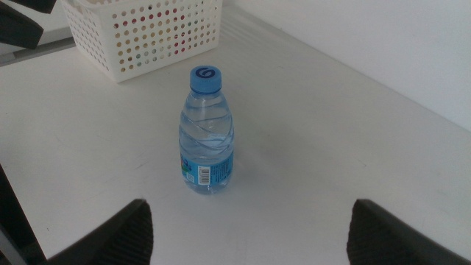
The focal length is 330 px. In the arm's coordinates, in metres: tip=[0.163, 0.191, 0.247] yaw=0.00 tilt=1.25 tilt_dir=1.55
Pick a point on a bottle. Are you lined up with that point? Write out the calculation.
Bottle: pixel (207, 132)
Spot straight below the gripper: below the picture
Gap right in the picture ≈ -0.028 m
Gap up in the picture ≈ 0.199 m
Picture right, in the arm's axes = (cos(yaw), sin(yaw)) = (cos(0.00), sin(0.00)) = (1.000, 0.000)
Picture up, in the arm's axes = (-sin(yaw), cos(yaw)) = (0.000, 1.000)
Move = gap right · picture right + gap up · picture up = -0.028 · (1.000, 0.000) + 0.199 · (0.000, 1.000) = (-0.028, 0.199) m
Goal = tip + move = (0.163, 0.191) + (-0.028, 0.199) = (0.135, 0.390) m
Distance to move = √((-0.028)² + 0.199²) = 0.201 m
Lined up (within 0.02 m)? 0.201 ≥ 0.02, so no
